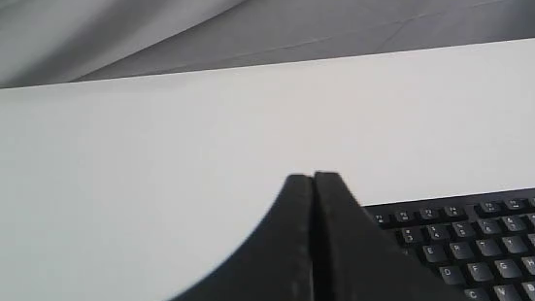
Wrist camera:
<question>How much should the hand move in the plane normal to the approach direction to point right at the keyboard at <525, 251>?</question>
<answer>right 0.146 m; down 0.140 m</answer>
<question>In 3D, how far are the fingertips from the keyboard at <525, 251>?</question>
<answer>0.264 m</answer>
